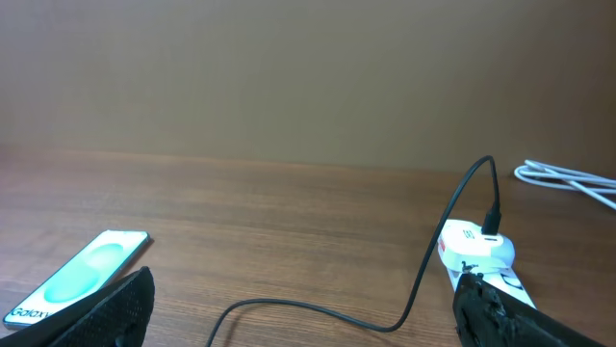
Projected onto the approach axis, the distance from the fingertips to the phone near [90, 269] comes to 0.200 meters.
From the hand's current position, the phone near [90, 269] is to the left.
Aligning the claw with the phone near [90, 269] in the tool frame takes 0.244 meters to the left and 0.174 meters down.
